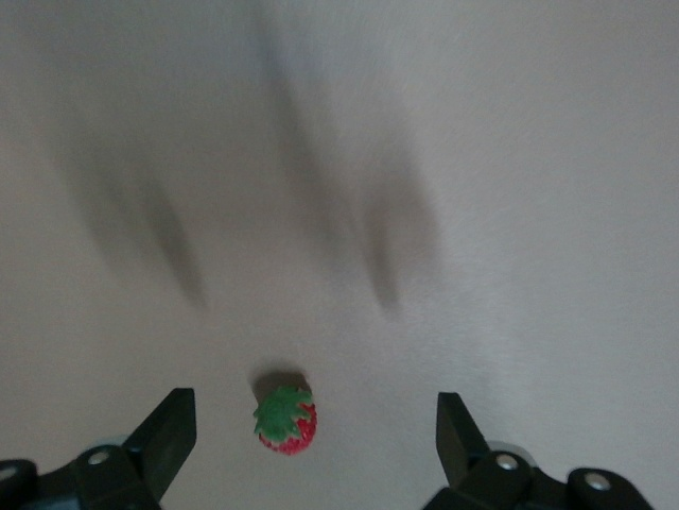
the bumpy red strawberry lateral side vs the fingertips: left
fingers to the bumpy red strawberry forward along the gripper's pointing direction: 0.027 metres
